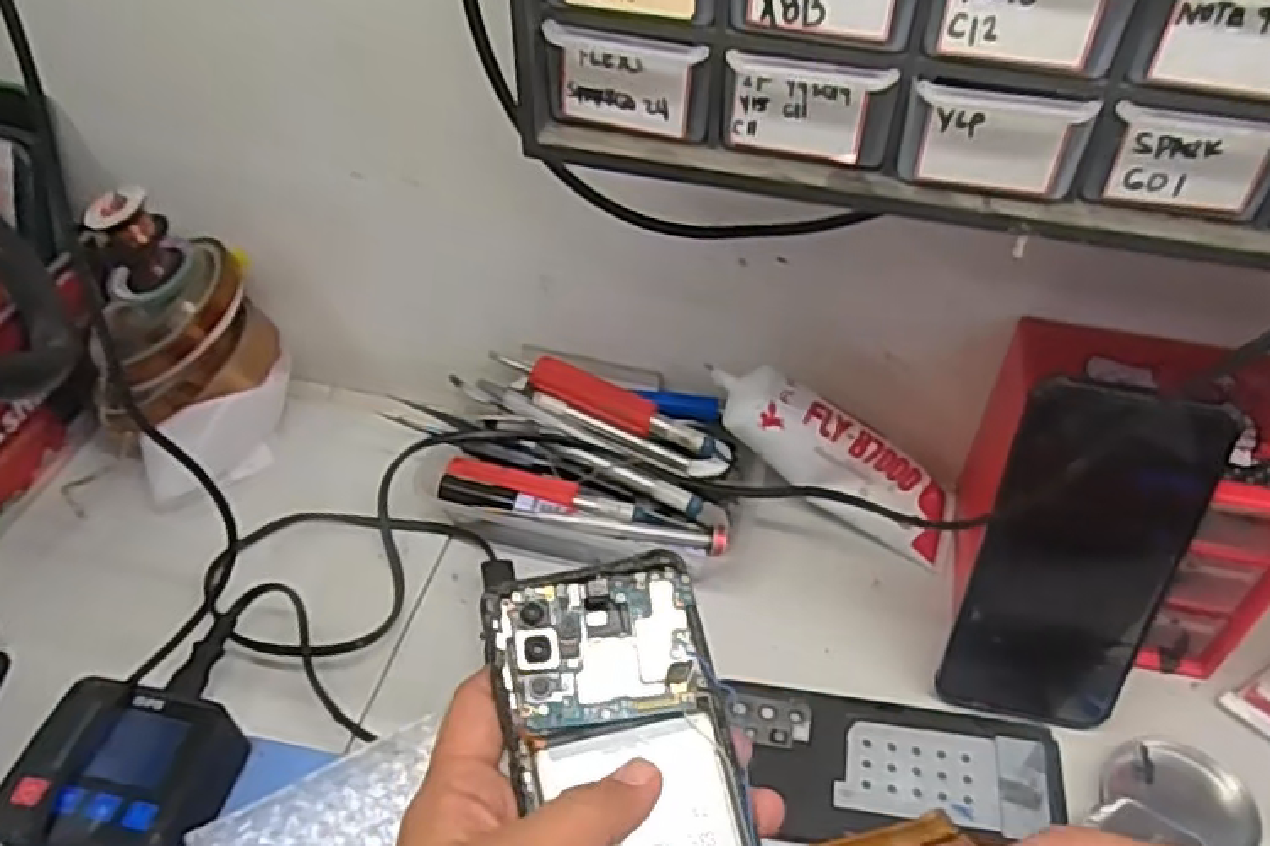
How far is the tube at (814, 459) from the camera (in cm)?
50.4
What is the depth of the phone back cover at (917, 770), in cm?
43.8
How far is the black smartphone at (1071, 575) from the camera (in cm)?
40.9
